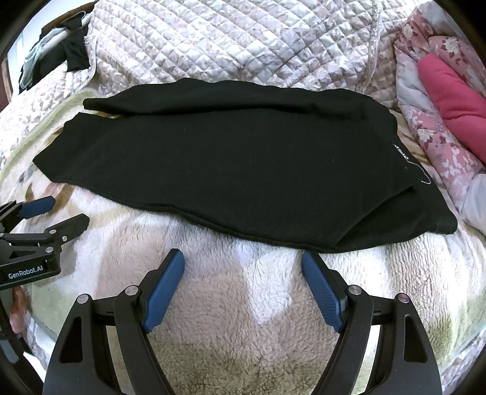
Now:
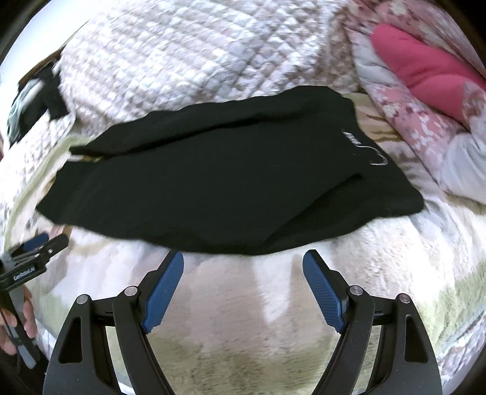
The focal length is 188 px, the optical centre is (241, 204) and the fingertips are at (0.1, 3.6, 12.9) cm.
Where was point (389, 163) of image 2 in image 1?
[432, 183]
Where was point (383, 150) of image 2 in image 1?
[426, 171]
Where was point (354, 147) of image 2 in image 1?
[405, 162]
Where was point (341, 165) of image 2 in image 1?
[397, 175]
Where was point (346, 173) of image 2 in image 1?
[403, 184]
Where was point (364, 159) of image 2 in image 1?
[415, 175]
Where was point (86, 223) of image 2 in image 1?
[93, 186]
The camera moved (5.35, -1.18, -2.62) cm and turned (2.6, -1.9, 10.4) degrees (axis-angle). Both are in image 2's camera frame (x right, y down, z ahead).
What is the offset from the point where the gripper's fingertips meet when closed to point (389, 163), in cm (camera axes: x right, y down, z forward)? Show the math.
Match in image 1: (432, 183)
Lens distortion: too large to triangulate
Estimated depth ≈ 13.7 cm
Right of the camera ≈ 14.4 cm
Down from the camera ≈ -4.0 cm
Offset = (right, down, depth) − fingertips = (14.4, -4.0, 13.7) − (0.1, 3.6, 12.9) = (14.3, -7.6, 0.8) cm
Between the fingers? no
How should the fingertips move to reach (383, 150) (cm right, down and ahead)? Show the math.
Match in image 1: (426, 171)
Lens distortion: too large to triangulate
Estimated depth ≈ 15.1 cm
Right of the camera ≈ 15.1 cm
Down from the camera ≈ -5.7 cm
Offset = (right, down, depth) − fingertips = (15.1, -5.7, 15.1) − (0.1, 3.6, 12.9) = (15.0, -9.3, 2.2) cm
Between the fingers? no
